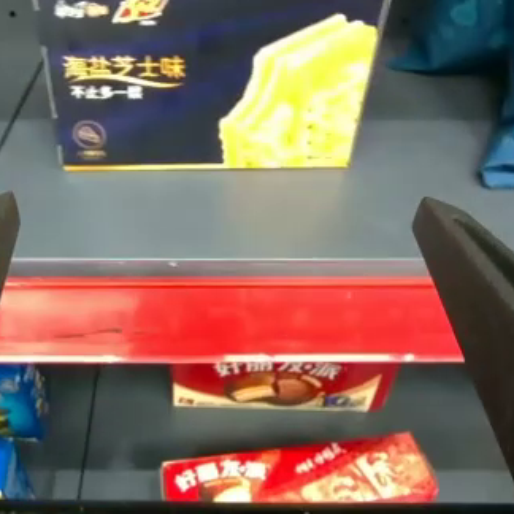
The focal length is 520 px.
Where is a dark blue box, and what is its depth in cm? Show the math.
Location: (210, 61)
Edges: (44, 59), (374, 56)
Apparent size = sqrt((374 - 44)^2 + (59 - 56)^2) = 330 px
Physical size ≈ 15.7 cm
Depth = focal length * physical size / apparent size = 520 * 15.7 / 330 = 24.7 cm
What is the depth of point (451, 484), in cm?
52.6
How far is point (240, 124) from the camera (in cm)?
26.6
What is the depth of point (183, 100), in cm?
25.8
